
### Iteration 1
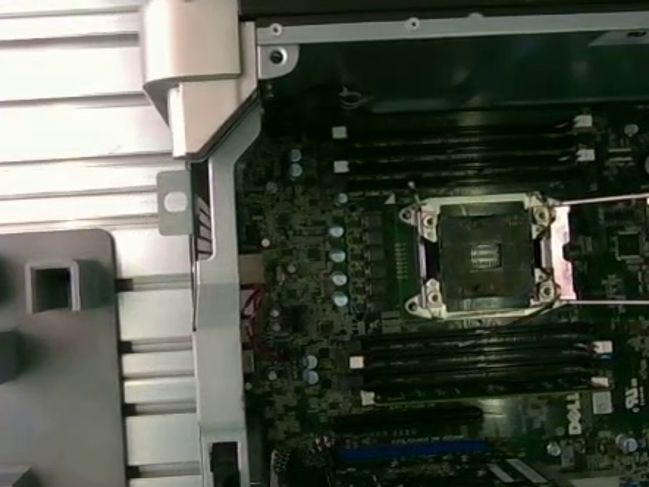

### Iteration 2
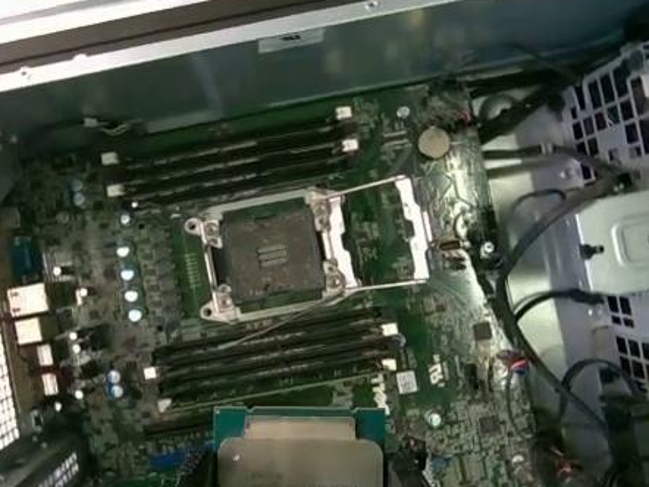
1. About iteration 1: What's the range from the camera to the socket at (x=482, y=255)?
The estimated depth of the socket at (x=482, y=255) from the camera is 36.7 centimetres.
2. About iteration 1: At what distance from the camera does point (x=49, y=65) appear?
From the lens, point (x=49, y=65) is about 35.9 centimetres away.
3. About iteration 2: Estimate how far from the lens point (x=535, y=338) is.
Point (x=535, y=338) lies at roughly 39.7 centimetres from the camera.
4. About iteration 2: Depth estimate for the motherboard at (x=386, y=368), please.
The camera is separated from the motherboard at (x=386, y=368) by 37.2 centimetres.
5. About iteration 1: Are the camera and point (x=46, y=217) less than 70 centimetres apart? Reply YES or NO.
YES
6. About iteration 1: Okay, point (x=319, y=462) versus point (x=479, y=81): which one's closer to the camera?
Of the two, point (x=319, y=462) and point (x=479, y=81), the one nearest the camera is point (x=479, y=81).
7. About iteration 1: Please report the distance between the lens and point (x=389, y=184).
Point (x=389, y=184) sits 36.2 centimetres from the camera.
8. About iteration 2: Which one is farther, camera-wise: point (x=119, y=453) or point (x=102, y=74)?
Between point (x=119, y=453) and point (x=102, y=74), the one lying at greater depth is point (x=119, y=453).
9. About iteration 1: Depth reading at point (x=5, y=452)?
The depth at point (x=5, y=452) is 34.4 centimetres.
